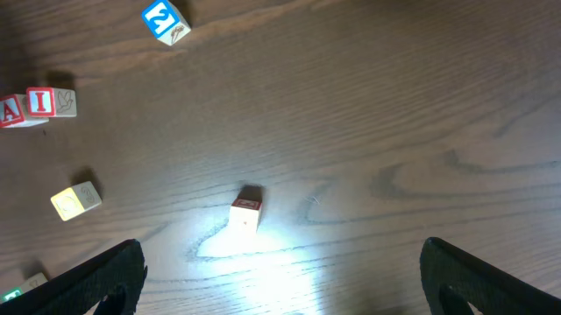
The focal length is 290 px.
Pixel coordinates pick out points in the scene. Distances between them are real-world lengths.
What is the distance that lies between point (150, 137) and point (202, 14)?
0.146m

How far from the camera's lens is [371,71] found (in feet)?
0.963

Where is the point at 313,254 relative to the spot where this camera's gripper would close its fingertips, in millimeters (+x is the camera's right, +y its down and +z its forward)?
(41, 78, 233)

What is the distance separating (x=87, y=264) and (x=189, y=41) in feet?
0.910

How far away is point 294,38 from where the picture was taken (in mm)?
294

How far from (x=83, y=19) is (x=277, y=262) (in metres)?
0.348

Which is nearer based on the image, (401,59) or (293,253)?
(401,59)

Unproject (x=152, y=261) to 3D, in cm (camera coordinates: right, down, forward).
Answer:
(-15.3, 12.8, 34.4)

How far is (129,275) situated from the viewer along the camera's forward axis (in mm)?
87

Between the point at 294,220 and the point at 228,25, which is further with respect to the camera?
the point at 294,220

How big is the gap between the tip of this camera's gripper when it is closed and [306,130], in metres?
0.224

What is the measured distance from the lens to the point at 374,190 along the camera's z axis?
31.1 centimetres

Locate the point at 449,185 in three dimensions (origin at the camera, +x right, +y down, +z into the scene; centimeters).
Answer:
(18.4, 3.1, 30.4)

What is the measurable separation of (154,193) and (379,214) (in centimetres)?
25.7

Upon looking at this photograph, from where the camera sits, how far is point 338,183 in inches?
12.33

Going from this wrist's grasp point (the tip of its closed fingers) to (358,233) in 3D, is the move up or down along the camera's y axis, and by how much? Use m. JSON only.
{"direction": "down", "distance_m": 0.052}

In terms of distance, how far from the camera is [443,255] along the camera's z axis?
8.3cm

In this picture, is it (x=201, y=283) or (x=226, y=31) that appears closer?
(x=226, y=31)

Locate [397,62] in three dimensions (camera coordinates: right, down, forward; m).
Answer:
(0.123, -0.096, 0.290)

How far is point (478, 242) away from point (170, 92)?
0.378 metres

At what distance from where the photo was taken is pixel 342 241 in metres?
0.323

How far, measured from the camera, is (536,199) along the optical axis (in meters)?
0.300

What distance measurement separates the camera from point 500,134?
0.293 metres

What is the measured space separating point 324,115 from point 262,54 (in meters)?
0.091

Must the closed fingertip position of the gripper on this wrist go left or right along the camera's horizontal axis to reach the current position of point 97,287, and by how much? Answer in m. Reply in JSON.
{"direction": "left", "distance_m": 0.046}
